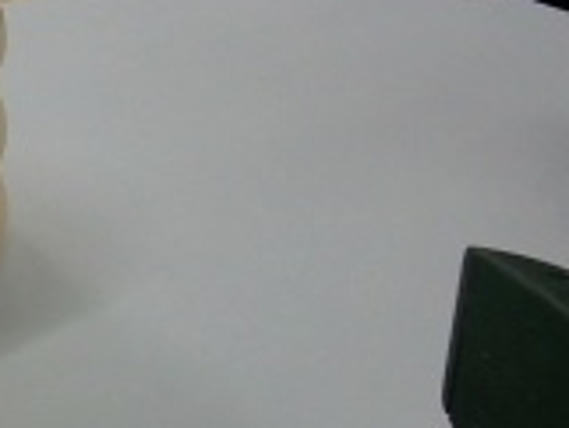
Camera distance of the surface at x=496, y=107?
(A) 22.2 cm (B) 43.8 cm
(B)
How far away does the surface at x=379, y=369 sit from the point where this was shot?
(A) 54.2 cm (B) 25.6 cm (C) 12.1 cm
(B)
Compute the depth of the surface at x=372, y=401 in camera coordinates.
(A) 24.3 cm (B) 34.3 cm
(A)
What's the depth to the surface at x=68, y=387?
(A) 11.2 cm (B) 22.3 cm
(B)
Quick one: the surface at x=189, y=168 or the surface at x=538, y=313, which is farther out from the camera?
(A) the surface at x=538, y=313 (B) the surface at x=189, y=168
(B)
